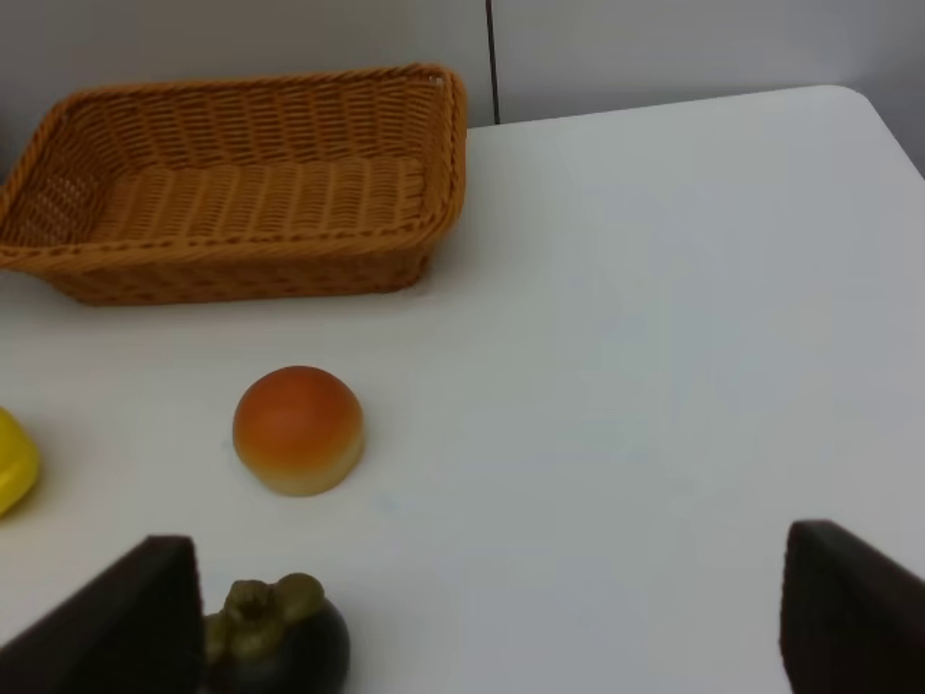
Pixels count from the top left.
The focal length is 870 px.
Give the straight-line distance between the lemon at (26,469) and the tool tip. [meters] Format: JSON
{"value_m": 0.406}
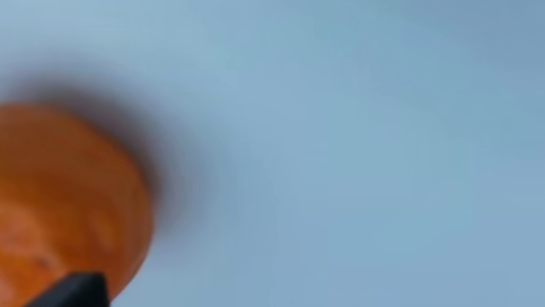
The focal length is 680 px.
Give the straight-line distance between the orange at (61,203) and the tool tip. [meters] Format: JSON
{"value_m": 0.113}
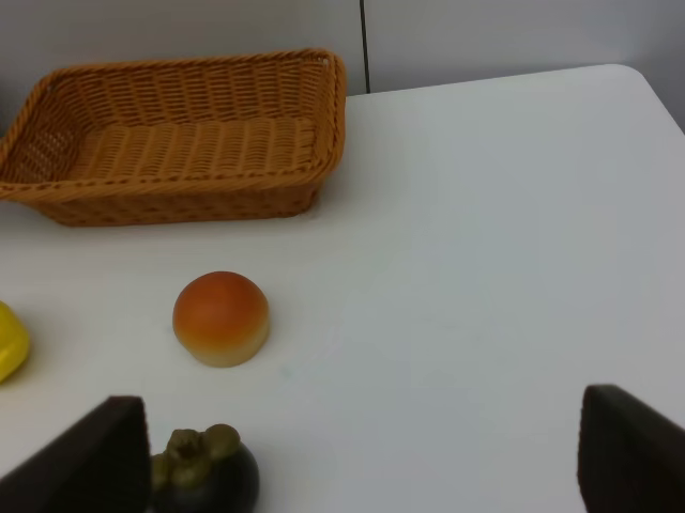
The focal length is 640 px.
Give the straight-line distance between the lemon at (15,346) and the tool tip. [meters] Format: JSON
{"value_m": 0.405}
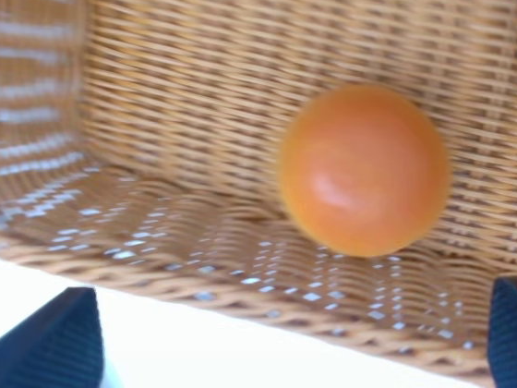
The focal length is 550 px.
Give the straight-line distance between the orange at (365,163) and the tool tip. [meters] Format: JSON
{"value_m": 0.105}
